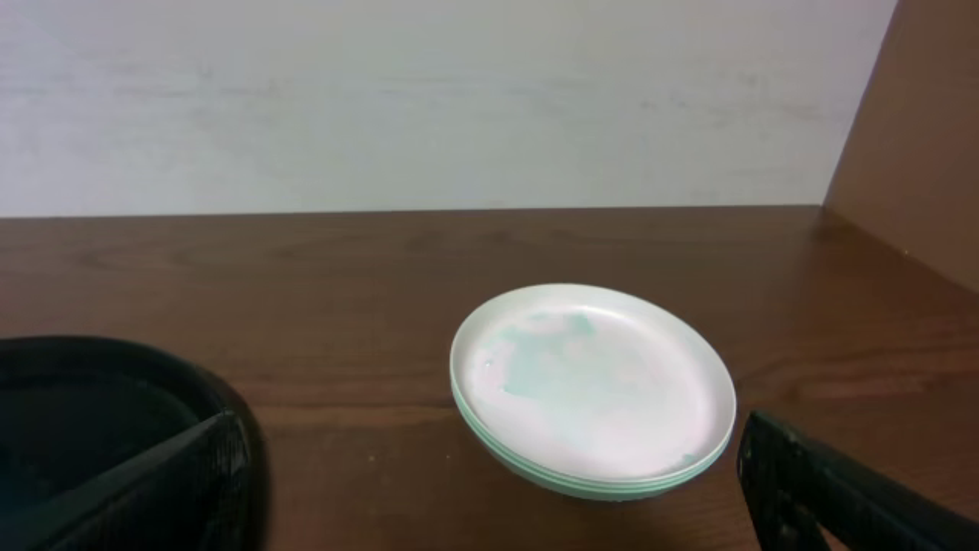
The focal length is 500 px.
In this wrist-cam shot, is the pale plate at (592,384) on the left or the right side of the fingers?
Relative to the gripper, the pale plate is on the right.
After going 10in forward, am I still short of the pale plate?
nope
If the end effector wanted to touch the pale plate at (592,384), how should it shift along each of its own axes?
The TCP reaches the pale plate at (592,384) after a tool-frame translation of 2.9in right, 5.6in down and 8.3in forward.
